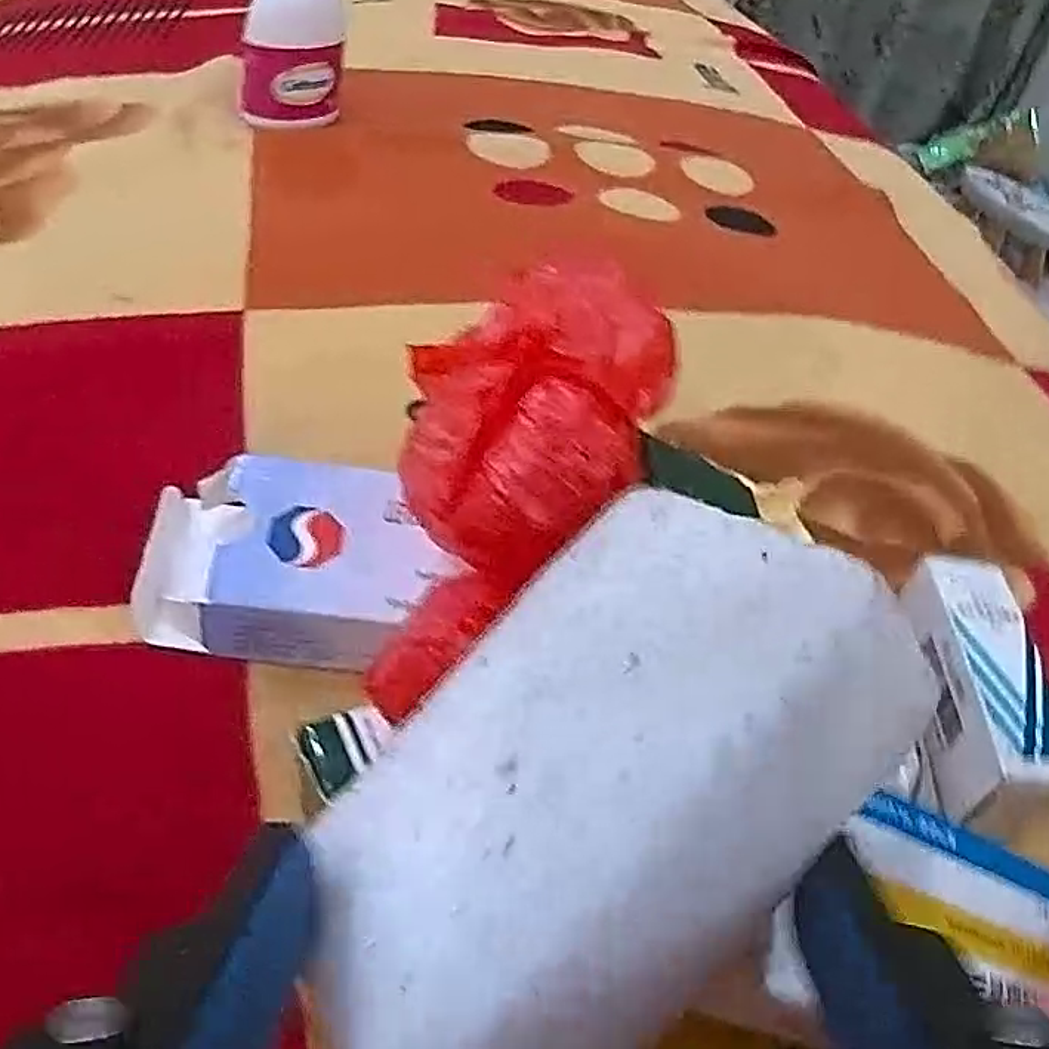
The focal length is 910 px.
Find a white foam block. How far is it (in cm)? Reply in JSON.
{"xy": [594, 817], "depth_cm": 10.4}
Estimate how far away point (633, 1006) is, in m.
0.102
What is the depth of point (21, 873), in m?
0.157
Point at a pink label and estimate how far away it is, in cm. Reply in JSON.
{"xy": [289, 82], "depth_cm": 35.2}
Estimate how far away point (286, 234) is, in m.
0.309
